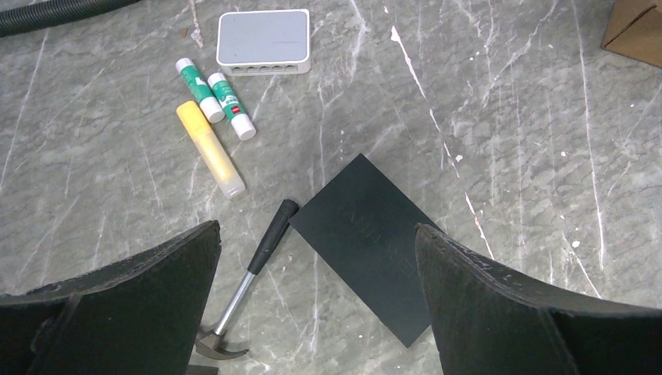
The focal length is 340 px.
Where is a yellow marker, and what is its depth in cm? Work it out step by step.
Pixel: (191, 117)
Edges: (184, 104), (237, 194)
Size in the image = √((237 − 184)² + (194 − 104)²) = 104 px
True size ≈ 11.7 cm
Distance from the camera = focal length × true size / size in the image = 340 × 11.7 / 104 = 38.2 cm
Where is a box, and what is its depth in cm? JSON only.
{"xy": [633, 34], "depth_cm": 35.2}
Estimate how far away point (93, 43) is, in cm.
40.8
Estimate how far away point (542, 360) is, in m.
0.061
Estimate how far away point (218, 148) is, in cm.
35.7
